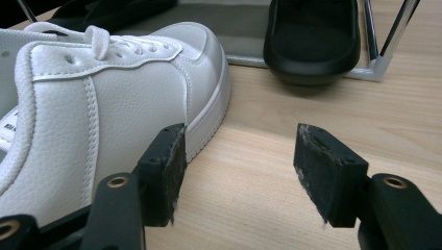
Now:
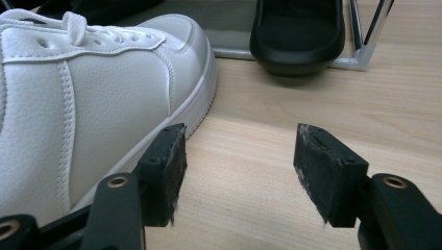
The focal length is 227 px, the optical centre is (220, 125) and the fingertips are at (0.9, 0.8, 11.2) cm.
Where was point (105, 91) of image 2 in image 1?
[127, 106]
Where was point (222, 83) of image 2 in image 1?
[236, 92]
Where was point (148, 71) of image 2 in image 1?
[166, 83]
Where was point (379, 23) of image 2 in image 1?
[398, 33]
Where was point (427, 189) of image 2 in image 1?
out of view
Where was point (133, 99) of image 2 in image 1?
[153, 112]
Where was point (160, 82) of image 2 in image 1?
[177, 94]
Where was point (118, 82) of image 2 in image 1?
[138, 96]
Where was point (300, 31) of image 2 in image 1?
[315, 41]
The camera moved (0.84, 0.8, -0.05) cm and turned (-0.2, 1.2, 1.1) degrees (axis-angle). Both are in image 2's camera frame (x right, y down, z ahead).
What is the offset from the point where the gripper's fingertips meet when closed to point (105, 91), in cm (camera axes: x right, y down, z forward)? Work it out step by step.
In image 1: (127, 106)
Lens distortion: small
With the camera's turn undone = (127, 106) rotated by (0.2, -1.2, -1.1) degrees = (121, 107)
Shift in x = 121 - 105 = 16 px
Pixels from centre = 121 - 220 = -99 px
Depth = (focal length · move right - pixels from centre · move ahead) / shift = (227 · 0.84 - (-99) · (-0.05)) / 16 = (190.68 - 4.95) / 16 = 185.73 / 16 = 11.6 cm
Right of the camera = (x - centre x) · depth / focal length = (105 - 220) · 11.6 / 227 = -5.9 cm
Down from the camera = (y - centre y) · depth / focal length = (91 - 125) · 11.6 / 227 = -1.7 cm
From the fingertips = (right, down, depth) - fingertips = (-5.9, -1.7, 11.6) - (0.9, 0.8, 11.2) = (-6.8, -2.5, 0.4) cm
Would the fingertips close on that exact spot? no
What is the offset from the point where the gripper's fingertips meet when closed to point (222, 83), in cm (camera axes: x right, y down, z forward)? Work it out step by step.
In image 1: (236, 92)
Lens distortion: small
With the camera's turn undone = (236, 92) rotated by (0.2, -1.2, -1.1) degrees = (231, 91)
Shift in x = 231 - 222 = 9 px, too small to triangulate
Depth by eye ≈ 23.8 cm
Right of the camera = (x - centre x) · depth / focal length = (222 - 220) · 23.8 / 227 = 0.2 cm
Down from the camera = (y - centre y) · depth / focal length = (83 - 125) · 23.8 / 227 = -4.4 cm
From the fingertips = (right, down, depth) - fingertips = (0.2, -4.4, 23.8) - (0.9, 0.8, 11.2) = (-0.7, -5.2, 12.6) cm
Would the fingertips close on that exact spot? no
